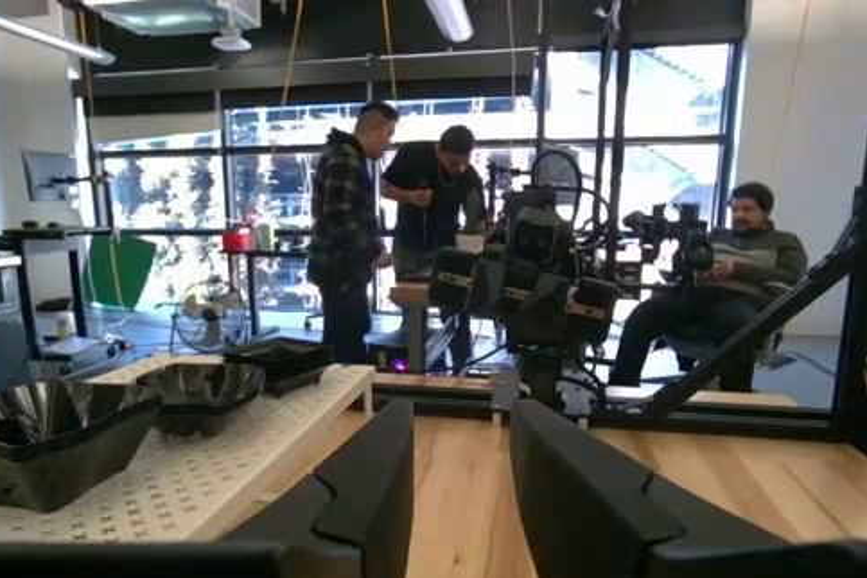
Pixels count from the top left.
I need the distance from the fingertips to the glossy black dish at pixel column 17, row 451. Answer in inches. 8.6 inches
